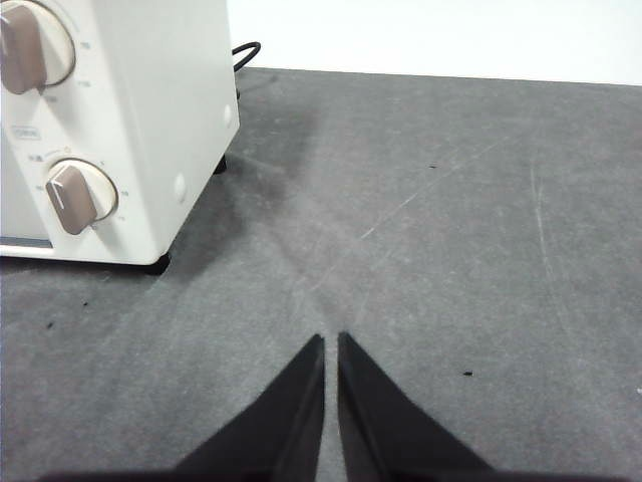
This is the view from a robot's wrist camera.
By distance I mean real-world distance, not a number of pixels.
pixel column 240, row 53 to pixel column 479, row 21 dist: 327 mm
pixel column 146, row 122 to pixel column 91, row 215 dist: 58 mm
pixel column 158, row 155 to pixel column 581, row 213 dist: 330 mm
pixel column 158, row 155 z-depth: 258 mm
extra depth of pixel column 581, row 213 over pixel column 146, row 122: 138 mm
